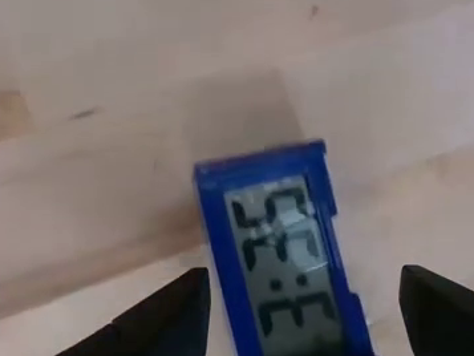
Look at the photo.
Figure out if the end effector must move up or down in its own image frame to point at the small blue digital clock at column 300, row 336. Down
Find the distance between the small blue digital clock at column 300, row 336 and the camera. 4.2 inches
